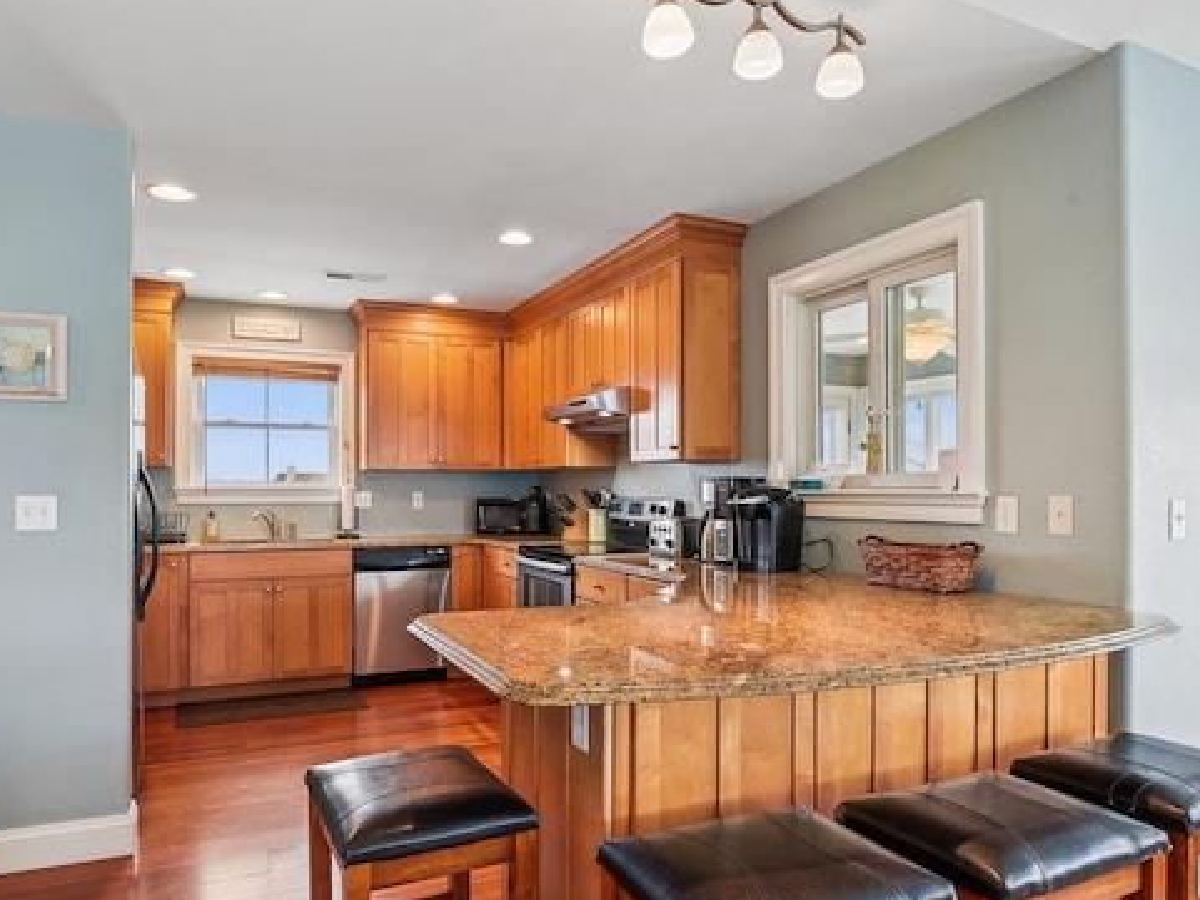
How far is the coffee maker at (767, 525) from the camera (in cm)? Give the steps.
Edge pixels: (768, 487), (768, 573)
Actual span ≈ 34.0 cm
Span in pixels = 573 - 487 = 86 px
Focal length ≈ 780 px
Distance from the camera = focal length * actual span / span in pixels = 780 * 34.0 / 86 = 308.4 cm
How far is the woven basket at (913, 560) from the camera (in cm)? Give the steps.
Edge pixels: (861, 561), (978, 569)
Actual span ≈ 37.1 cm
Span in pixels = sqrt((978 - 861)^2 + (569 - 561)^2) = 117 px
Distance from the camera = focal length * actual span / span in pixels = 780 * 37.1 / 117 = 247.3 cm
